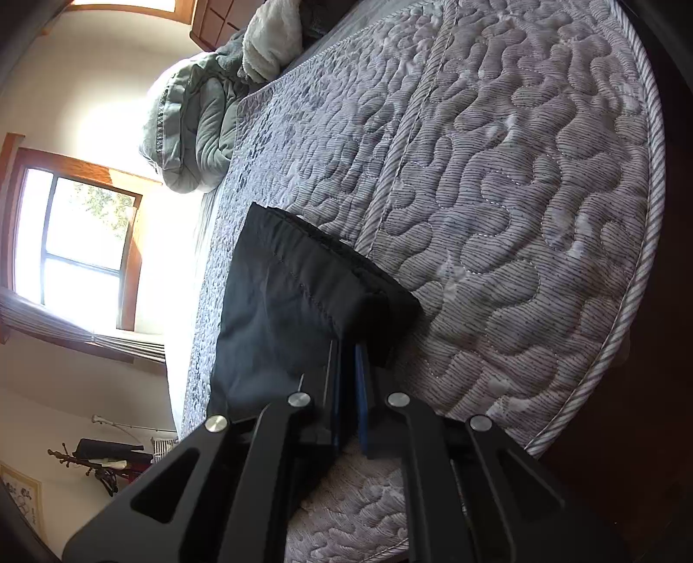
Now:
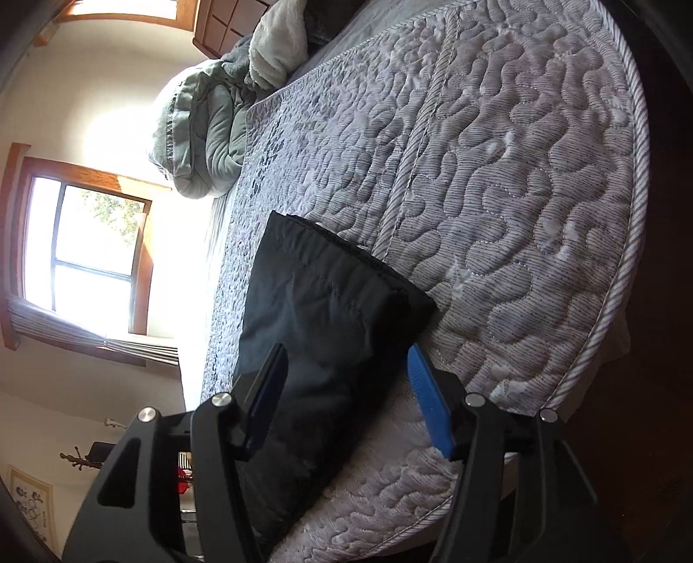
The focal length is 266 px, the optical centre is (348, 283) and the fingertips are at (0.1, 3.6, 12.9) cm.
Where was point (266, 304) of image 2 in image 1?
[243, 302]
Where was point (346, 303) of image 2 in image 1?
[317, 304]
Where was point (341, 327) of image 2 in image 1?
[312, 332]
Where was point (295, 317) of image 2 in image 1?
[268, 318]
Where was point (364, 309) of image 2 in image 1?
[335, 312]
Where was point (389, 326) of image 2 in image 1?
[367, 331]
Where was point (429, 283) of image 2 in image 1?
[416, 281]
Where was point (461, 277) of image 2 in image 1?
[455, 276]
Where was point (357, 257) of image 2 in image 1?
[337, 252]
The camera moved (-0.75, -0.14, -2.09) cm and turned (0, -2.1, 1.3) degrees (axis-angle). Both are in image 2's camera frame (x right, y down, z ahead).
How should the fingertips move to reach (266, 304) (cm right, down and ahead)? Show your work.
Same point in image 1: (243, 302)
Lens distortion: too large to triangulate
Depth ≈ 24.9 cm
Right of the camera ≈ -7.9 cm
Down from the camera ≈ 2.0 cm
Offset = (right, down, depth) - fingertips = (-7.9, 2.0, 24.9) - (0.1, 3.6, 12.9) = (-8.0, -1.6, 12.0) cm
Is that point where the fingertips would close? no
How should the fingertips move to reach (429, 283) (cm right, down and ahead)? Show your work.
Same point in image 1: (416, 281)
Lens distortion: small
With the camera's turn undone = (416, 281) rotated by (0, 2.1, -1.3) degrees = (426, 279)
Parallax in y = 279 - 283 = -4 px, too small to triangulate
Depth ≈ 16.1 cm
Right of the camera ≈ 5.1 cm
Down from the camera ≈ 0.0 cm
Offset = (right, down, depth) - fingertips = (5.1, 0.0, 16.1) - (0.1, 3.6, 12.9) = (5.0, -3.6, 3.2) cm
Is that point where the fingertips would close? no
